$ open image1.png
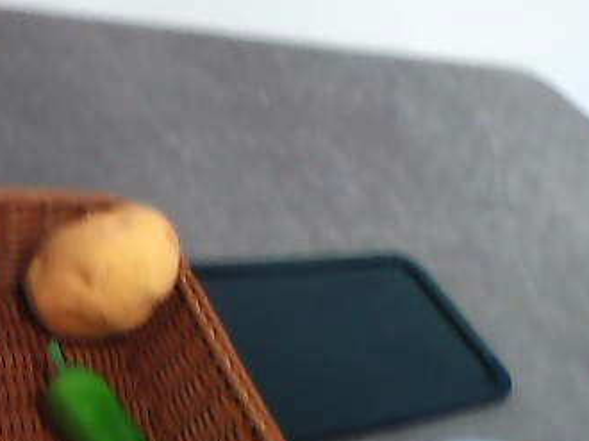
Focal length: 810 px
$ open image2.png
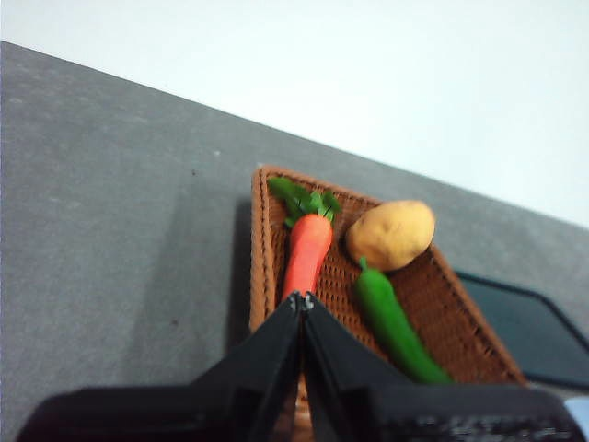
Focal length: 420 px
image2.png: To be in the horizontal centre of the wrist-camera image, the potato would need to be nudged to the left.
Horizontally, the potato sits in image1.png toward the left.
